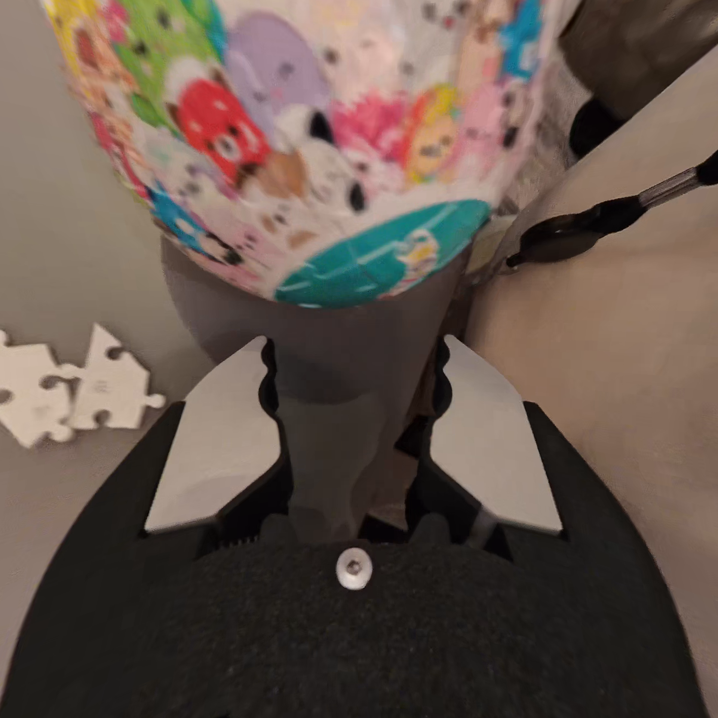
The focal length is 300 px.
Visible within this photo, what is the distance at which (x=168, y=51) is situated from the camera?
47mm

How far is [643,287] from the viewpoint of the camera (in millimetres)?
140

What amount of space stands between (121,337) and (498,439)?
5.72 inches

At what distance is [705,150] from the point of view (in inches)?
5.33

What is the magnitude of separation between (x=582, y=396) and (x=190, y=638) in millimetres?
169

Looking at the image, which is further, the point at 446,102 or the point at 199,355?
the point at 199,355

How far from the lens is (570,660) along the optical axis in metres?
0.04

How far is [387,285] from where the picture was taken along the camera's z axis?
8.6 cm

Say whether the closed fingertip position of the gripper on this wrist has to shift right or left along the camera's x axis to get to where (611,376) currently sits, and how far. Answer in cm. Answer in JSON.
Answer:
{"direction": "right", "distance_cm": 11.8}

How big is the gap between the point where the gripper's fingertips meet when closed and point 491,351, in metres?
0.10

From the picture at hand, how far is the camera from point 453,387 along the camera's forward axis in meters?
0.09

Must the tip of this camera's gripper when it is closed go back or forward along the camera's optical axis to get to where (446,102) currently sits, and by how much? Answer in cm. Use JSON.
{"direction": "back", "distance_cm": 9.0}

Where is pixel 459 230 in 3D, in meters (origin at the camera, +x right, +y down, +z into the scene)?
(0.026, -0.034, 0.079)

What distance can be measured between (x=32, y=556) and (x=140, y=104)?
0.492ft

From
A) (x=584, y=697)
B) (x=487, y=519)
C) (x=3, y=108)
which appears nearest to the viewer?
(x=584, y=697)

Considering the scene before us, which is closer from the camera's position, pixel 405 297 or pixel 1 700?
pixel 1 700

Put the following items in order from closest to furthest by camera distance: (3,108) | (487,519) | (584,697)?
(584,697), (487,519), (3,108)

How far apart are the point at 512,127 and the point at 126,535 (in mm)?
112

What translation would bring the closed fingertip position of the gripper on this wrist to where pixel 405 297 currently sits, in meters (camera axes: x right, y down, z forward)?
(0.031, -0.029, 0.047)

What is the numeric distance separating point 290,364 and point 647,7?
29.3 centimetres

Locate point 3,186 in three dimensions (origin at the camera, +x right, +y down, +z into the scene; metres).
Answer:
(-0.133, -0.065, 0.113)

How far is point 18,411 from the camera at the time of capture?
10.7cm

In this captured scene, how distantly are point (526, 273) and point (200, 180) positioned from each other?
187 mm

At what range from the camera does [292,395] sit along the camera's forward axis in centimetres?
15.4

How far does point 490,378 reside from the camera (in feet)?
0.32

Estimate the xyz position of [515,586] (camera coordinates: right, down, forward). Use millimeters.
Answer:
(24, 35, 47)

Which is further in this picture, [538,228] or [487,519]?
[538,228]
